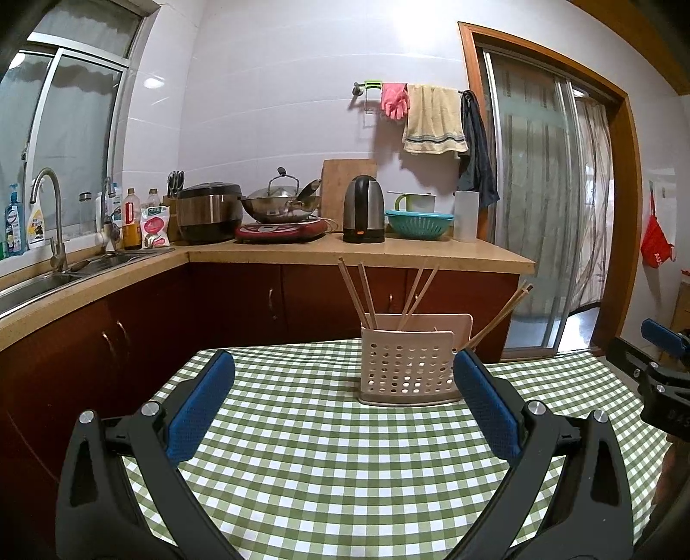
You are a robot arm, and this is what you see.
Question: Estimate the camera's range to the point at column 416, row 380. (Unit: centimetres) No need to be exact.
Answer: Around 39 centimetres.

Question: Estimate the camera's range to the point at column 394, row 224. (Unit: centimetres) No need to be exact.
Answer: Around 103 centimetres.

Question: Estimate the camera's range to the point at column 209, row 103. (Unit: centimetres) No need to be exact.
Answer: Around 118 centimetres.

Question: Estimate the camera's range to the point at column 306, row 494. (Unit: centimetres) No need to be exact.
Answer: Around 24 centimetres.

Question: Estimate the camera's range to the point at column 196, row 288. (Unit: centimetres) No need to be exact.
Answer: Around 84 centimetres.

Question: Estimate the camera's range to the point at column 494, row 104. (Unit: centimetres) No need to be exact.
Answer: Around 107 centimetres.

